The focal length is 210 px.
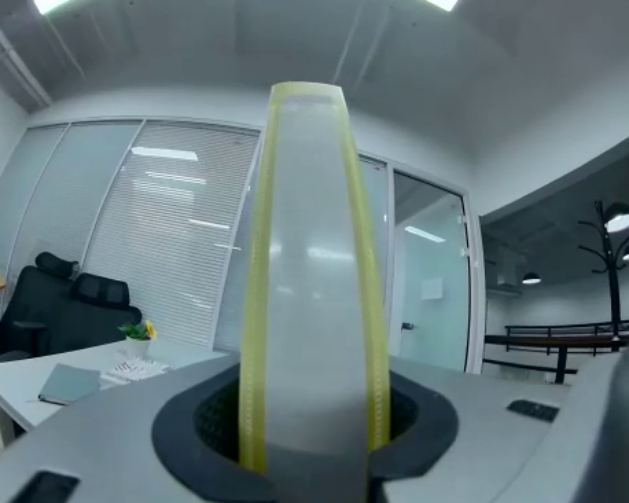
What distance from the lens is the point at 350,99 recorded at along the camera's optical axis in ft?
5.81

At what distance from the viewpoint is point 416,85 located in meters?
1.86

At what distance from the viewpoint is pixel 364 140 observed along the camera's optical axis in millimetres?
1688

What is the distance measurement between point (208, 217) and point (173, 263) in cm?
37.0

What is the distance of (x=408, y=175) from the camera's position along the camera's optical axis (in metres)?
1.74

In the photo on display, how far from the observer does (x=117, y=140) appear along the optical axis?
119.5 cm

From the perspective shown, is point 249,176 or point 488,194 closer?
point 249,176

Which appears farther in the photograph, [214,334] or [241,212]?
[241,212]

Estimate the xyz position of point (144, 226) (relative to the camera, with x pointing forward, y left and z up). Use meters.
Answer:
(1.139, 1.141, 0.173)

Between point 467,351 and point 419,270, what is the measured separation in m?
0.92

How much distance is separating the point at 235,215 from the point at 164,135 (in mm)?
993

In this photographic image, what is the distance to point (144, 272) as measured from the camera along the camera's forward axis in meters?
1.08

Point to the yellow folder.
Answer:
(309, 271)

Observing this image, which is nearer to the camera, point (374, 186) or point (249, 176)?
point (249, 176)

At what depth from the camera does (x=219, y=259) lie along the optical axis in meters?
1.21

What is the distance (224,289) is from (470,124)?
3.17 m

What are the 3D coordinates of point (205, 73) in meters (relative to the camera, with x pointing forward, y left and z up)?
(1.497, 1.045, 1.768)

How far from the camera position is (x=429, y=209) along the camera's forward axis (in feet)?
6.15
